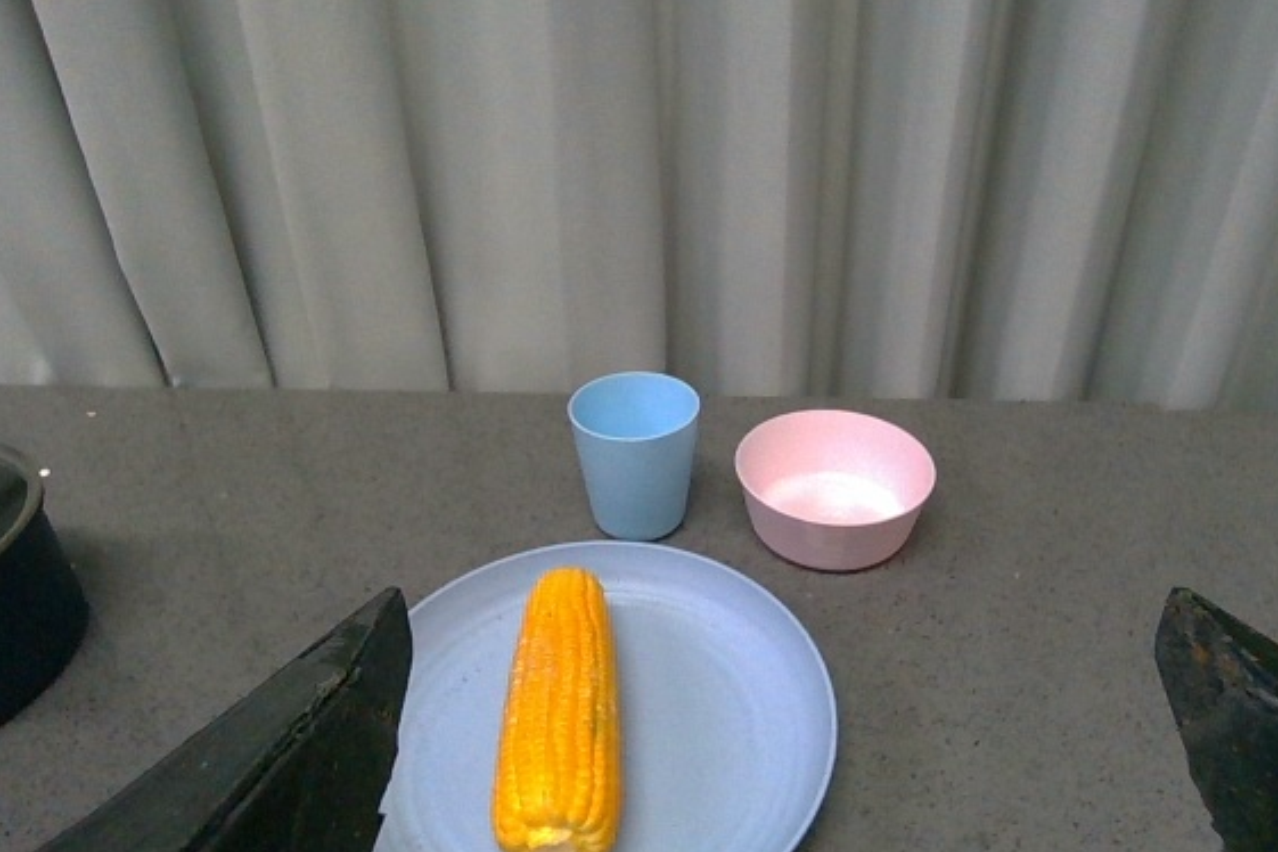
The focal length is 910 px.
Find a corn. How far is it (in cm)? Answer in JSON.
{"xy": [556, 782], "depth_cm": 34.9}
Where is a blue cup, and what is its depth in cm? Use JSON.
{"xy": [636, 420], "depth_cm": 56.9}
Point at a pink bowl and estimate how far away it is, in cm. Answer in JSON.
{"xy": [834, 481], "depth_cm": 59.3}
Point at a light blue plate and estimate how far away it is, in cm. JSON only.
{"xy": [727, 705], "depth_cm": 43.6}
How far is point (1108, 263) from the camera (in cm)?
66.2
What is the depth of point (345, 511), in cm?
58.1
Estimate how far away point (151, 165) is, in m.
0.611
